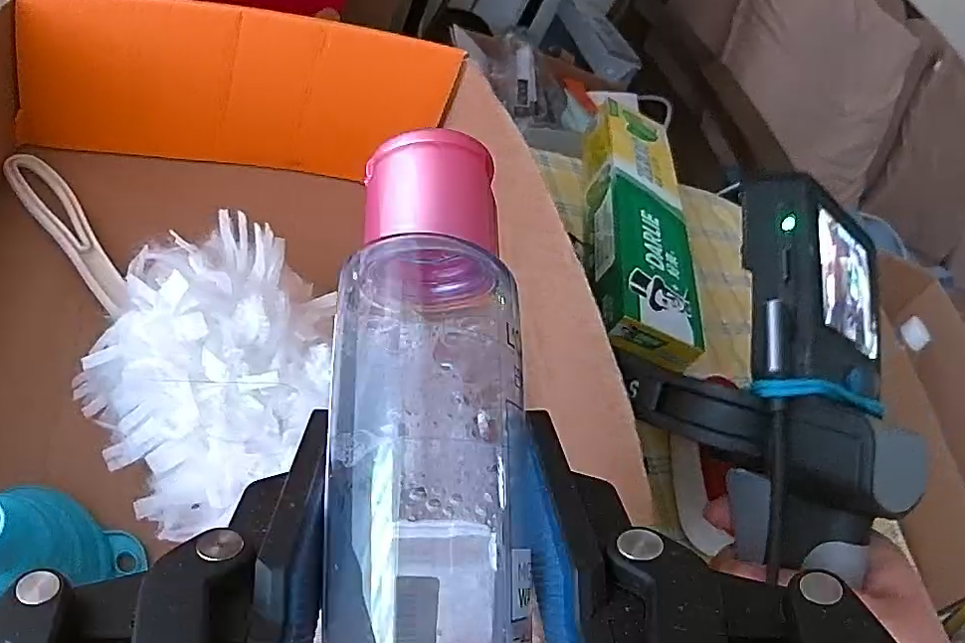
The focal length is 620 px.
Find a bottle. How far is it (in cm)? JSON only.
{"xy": [429, 587], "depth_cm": 7.8}
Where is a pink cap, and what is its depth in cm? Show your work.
Location: (429, 179)
Endpoints: (366, 191), (491, 191)
Span in the image = 491 - 366 = 125 px
True span: about 2.5 cm
Depth = focal length * true span / span in the image = 620 * 2.5 / 125 = 12.4 cm
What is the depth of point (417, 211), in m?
0.11
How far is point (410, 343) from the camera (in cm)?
9.6
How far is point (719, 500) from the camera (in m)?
0.20
